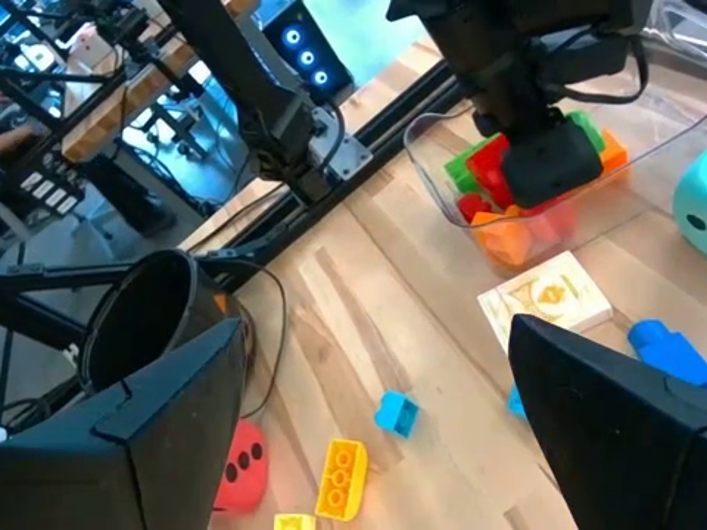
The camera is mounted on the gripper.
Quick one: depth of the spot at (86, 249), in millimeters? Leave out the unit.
2940
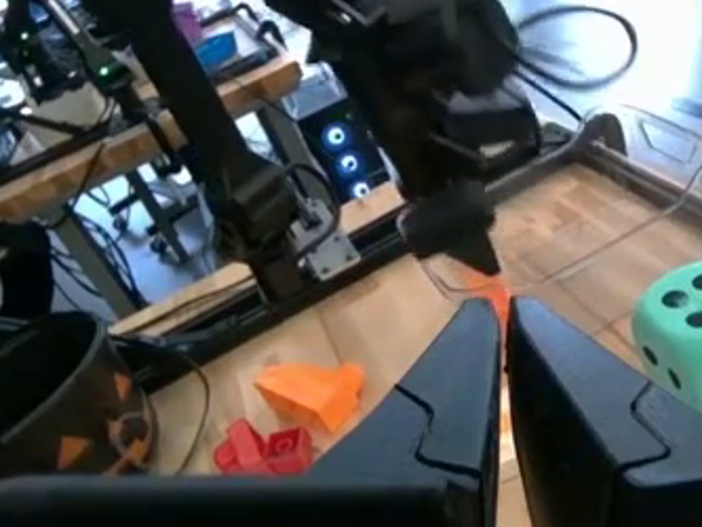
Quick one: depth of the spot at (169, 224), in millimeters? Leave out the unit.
3118
